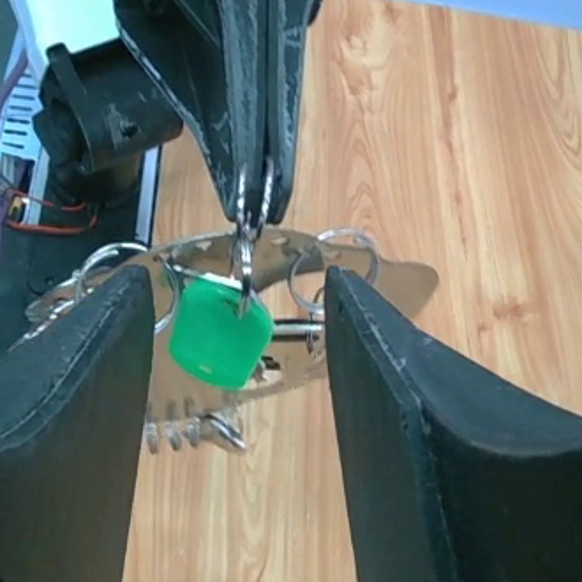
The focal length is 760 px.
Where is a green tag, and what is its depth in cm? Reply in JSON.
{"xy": [217, 343], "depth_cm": 15.6}
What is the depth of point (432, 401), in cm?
8.2
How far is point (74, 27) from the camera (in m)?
0.453
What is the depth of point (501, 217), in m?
0.633
